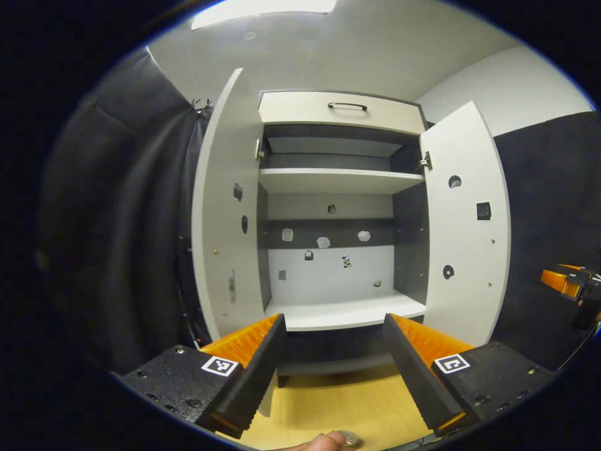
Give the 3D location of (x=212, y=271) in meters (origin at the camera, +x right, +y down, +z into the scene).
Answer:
(-0.111, 0.063, 0.227)

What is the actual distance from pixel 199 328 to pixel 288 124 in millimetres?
997

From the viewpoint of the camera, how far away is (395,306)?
1.683 feet

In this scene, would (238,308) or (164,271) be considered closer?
(238,308)

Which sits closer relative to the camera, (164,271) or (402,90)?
(164,271)

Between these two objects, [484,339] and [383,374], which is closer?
[484,339]

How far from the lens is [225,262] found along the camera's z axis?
0.270 m

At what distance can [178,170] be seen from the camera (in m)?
0.729

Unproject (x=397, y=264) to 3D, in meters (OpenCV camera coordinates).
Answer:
(0.354, 0.165, 0.659)

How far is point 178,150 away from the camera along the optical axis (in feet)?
2.339

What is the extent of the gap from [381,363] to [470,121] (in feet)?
2.513

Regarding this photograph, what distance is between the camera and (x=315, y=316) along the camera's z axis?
1.729ft

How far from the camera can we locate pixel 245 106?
30.8 centimetres

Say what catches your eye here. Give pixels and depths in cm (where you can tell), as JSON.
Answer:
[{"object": "cabinet", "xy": [334, 181], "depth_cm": 57.5}, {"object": "wooden table", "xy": [340, 401]}, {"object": "dark handle", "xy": [347, 105], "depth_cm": 46.5}]

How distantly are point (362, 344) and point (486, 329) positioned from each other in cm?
45.3

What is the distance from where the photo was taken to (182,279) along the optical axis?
73.7cm

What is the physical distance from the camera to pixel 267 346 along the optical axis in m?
0.099

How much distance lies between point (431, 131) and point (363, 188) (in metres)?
0.310
